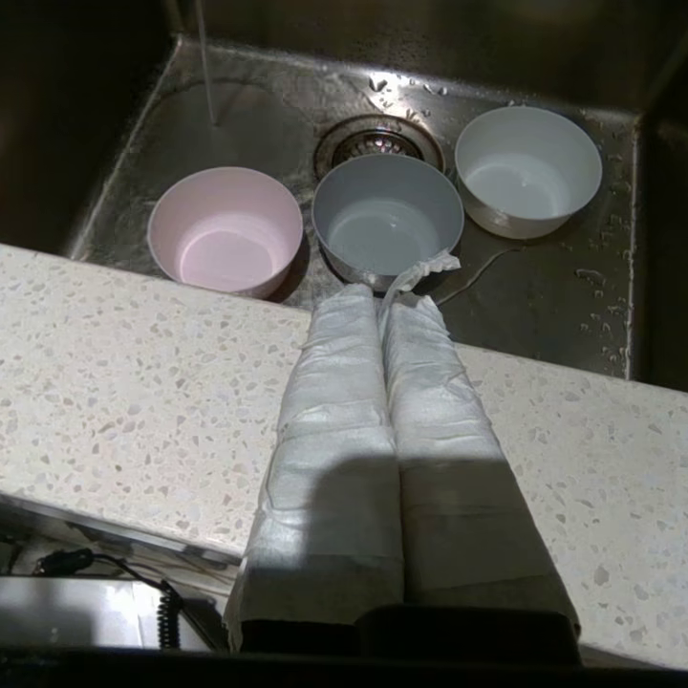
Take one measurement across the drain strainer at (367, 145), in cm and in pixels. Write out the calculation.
Actual size ≈ 11.2 cm
Opposite edges: (316, 149), (435, 141)
Size in pixels = √((435 - 316)² + (149 - 141)²) = 119 px
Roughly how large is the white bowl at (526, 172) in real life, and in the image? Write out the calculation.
Actual size ≈ 11.5 cm
Opposite edges: (457, 172), (601, 172)
Size in pixels = 601 - 457 = 144 px
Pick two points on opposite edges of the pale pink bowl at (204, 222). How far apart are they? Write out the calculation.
Actual size ≈ 12.2 cm
Opposite edges: (153, 211), (299, 245)
Size in pixels = √((299 - 153)² + (245 - 211)²) = 150 px
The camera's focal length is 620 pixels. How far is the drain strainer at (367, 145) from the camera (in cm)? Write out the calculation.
Distance from the camera = focal length × actual size / size in pixels = 620 × 11.2 / 119 = 58.4 cm
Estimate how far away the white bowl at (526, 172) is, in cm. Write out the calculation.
Distance from the camera = focal length × actual size / size in pixels = 620 × 11.5 / 144 = 49.5 cm
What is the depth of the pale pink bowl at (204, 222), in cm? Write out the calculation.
Distance from the camera = focal length × actual size / size in pixels = 620 × 12.2 / 150 = 50.4 cm
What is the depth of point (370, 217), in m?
0.534
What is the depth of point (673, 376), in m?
0.420
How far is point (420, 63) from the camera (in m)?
0.591
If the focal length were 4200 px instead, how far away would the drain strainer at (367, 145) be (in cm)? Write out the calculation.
Distance from the camera = focal length × actual size / size in pixels = 4200 × 11.2 / 119 = 395.3 cm
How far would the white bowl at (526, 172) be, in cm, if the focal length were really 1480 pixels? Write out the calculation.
Distance from the camera = focal length × actual size / size in pixels = 1480 × 11.5 / 144 = 118.2 cm
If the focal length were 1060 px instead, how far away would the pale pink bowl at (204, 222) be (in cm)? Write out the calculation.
Distance from the camera = focal length × actual size / size in pixels = 1060 × 12.2 / 150 = 86.2 cm
